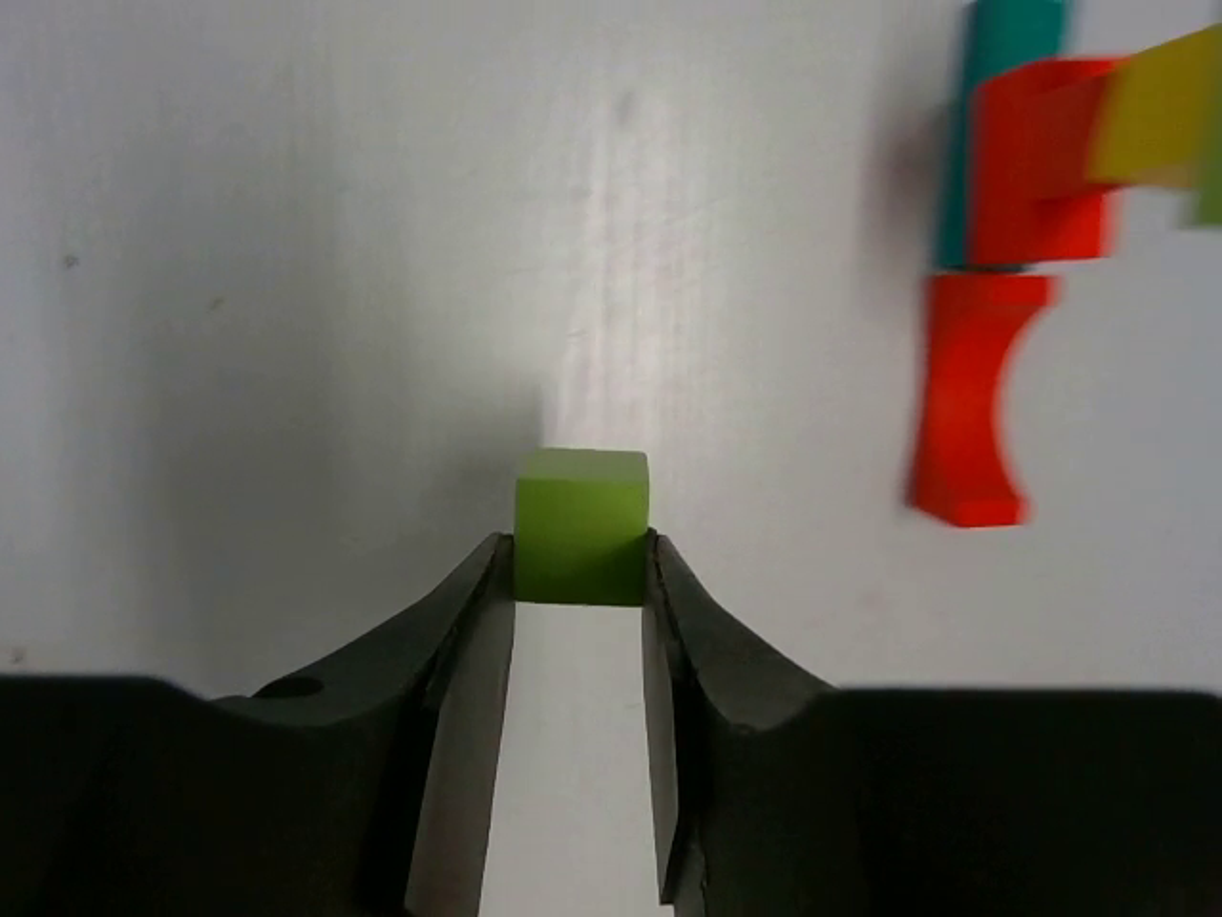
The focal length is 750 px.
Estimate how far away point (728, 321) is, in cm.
21.6
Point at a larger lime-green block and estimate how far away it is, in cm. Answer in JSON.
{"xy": [583, 497], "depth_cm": 13.8}
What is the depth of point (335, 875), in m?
0.06
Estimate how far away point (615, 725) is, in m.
0.24
